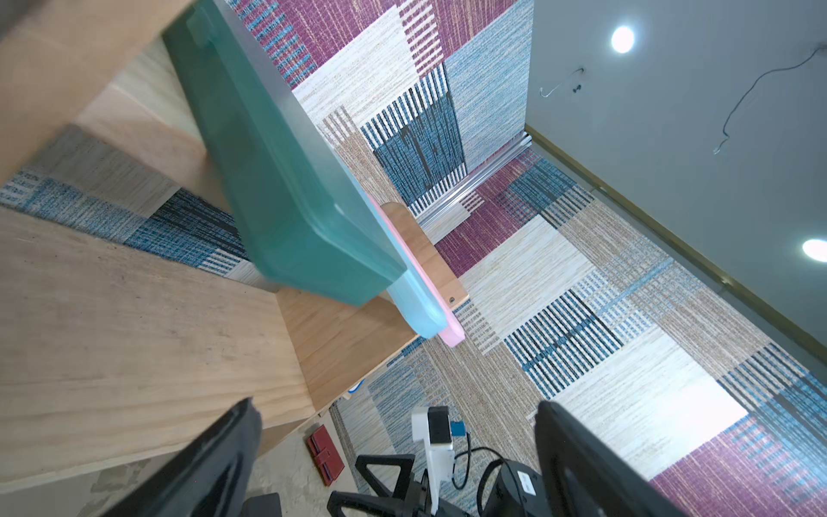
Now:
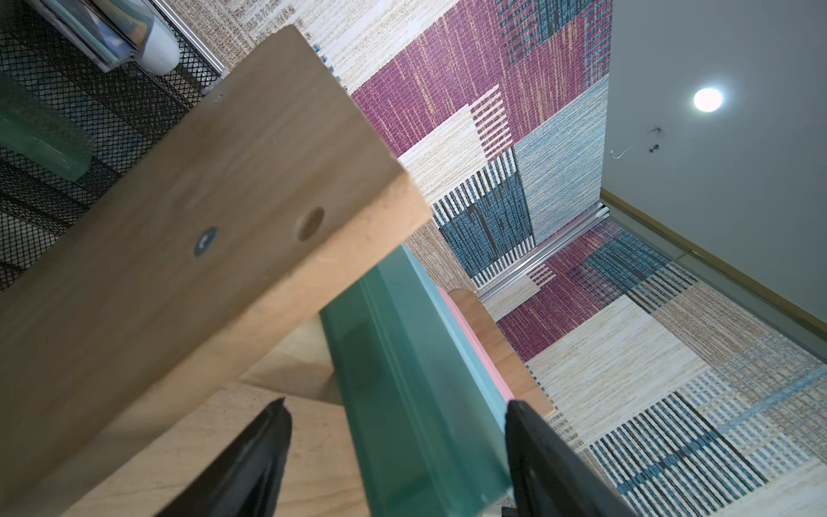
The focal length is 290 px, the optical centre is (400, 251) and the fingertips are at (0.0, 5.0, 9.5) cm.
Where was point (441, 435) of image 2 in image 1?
[306, 171]
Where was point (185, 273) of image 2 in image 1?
out of view
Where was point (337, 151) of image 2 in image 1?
out of view
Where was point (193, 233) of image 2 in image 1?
out of view
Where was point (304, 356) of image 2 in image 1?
[160, 116]
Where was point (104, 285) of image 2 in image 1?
out of view
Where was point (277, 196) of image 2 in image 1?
out of view
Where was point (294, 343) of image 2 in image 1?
[147, 99]
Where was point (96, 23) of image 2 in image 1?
out of view
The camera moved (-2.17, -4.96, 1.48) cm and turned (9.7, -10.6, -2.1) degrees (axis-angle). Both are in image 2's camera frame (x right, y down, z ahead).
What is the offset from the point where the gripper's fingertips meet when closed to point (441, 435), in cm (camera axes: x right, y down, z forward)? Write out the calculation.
In image 1: (306, 171)
Lens distortion: small, but non-square pixels can throw off triangulation
Estimated depth ≈ 7.5 cm
Right of the camera ≈ 1.1 cm
Down from the camera ≈ 4.5 cm
Offset = (right, down, depth) - fingertips = (1.1, 4.5, 7.5) - (0.0, 5.0, 9.5) = (1.1, -0.5, -2.0) cm
Between the fingers? maybe
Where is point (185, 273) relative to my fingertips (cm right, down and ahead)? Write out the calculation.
In image 1: out of view, so can't triangulate
Estimated depth ≈ 8.4 cm
Right of the camera = (x - centre x) × depth / focal length = (185 - 400) × 8.4 / 290 = -6.2 cm
Down from the camera = (y - centre y) × depth / focal length = (273 - 251) × 8.4 / 290 = 0.6 cm
Offset = (right, down, depth) - fingertips = (-6.2, 0.6, 8.4) - (0.0, 5.0, 9.5) = (-6.2, -4.4, -1.1) cm
Between the fingers? no
